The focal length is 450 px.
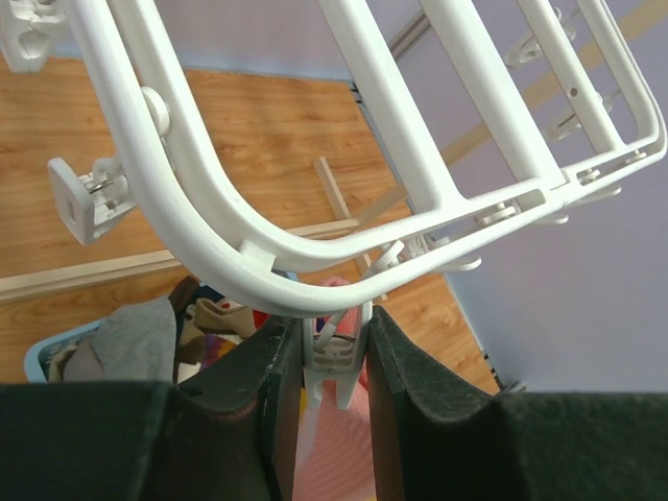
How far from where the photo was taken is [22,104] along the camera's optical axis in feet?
1.758

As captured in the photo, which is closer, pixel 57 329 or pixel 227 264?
pixel 227 264

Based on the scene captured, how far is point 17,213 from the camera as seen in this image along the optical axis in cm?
48.4

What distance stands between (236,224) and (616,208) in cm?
78.4

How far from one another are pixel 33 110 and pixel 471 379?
0.787 meters

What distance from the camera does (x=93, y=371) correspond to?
0.400m

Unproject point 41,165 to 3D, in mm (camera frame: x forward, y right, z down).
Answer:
(520, -339, -98)

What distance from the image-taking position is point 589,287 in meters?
0.772

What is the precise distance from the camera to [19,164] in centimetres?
50.6

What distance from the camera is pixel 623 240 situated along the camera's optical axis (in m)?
0.719

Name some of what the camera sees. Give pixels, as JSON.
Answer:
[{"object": "pink sock", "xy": [348, 450]}]

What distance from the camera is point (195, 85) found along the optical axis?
0.715 metres

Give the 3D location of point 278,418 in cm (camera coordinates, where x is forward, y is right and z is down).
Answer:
(8.7, -1.1, 3.3)

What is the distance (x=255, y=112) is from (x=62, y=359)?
1.664ft

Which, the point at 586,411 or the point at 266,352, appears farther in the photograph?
the point at 266,352

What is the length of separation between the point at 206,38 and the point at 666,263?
0.793m

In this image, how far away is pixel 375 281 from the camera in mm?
114

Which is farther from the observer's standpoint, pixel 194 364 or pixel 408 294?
pixel 408 294
